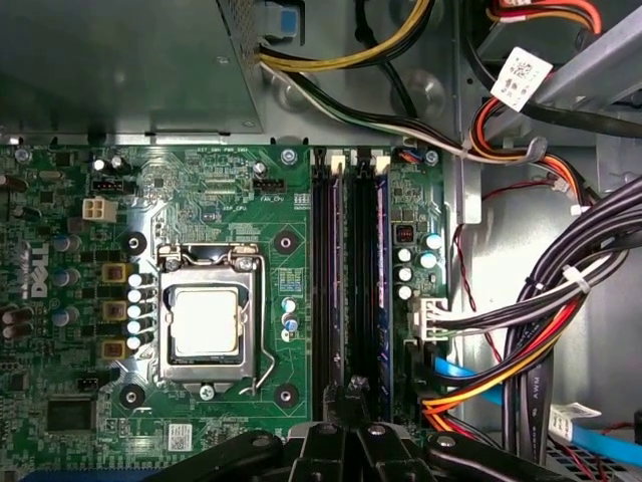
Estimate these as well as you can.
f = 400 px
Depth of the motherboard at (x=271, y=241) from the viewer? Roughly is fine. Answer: 0.20 meters
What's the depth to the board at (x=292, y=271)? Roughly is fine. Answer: 0.20 meters
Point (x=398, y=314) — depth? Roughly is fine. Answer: 0.19 meters
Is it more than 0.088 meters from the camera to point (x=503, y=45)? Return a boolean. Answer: true
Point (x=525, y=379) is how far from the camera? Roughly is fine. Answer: 0.15 meters
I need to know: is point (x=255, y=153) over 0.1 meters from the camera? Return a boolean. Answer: true
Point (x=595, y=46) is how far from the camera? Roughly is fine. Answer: 0.11 meters
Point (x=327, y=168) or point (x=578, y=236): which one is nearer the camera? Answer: point (x=578, y=236)
